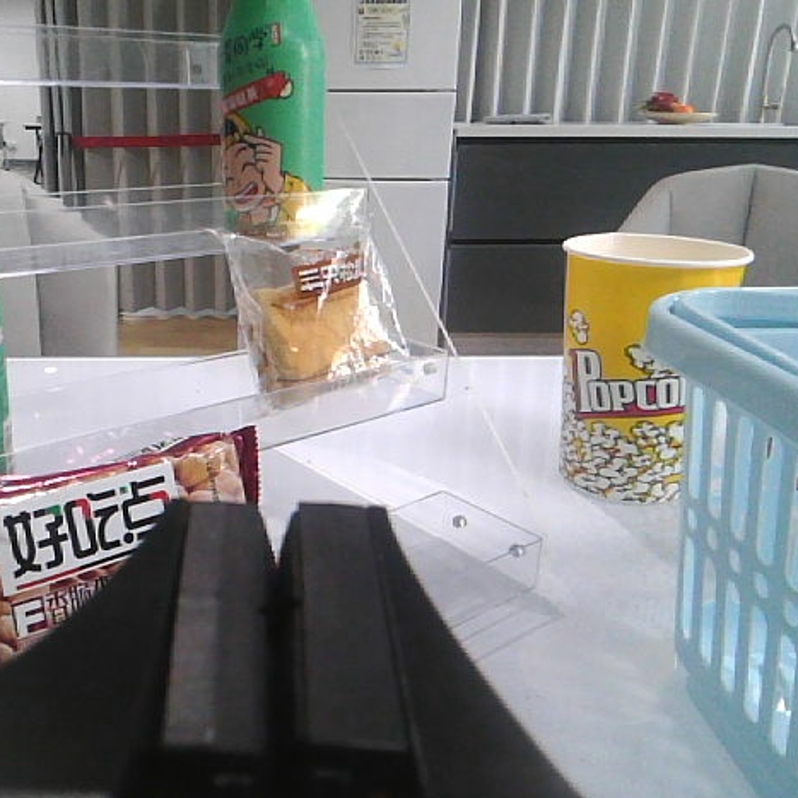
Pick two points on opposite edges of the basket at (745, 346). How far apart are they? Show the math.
Real size ≈ 21.0 cm
Opposite edges: (734, 289), (734, 759)
Size in pixels = 759 - 289 = 470 px
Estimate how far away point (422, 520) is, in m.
0.576
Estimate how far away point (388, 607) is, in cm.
8.8
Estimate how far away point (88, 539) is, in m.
0.340
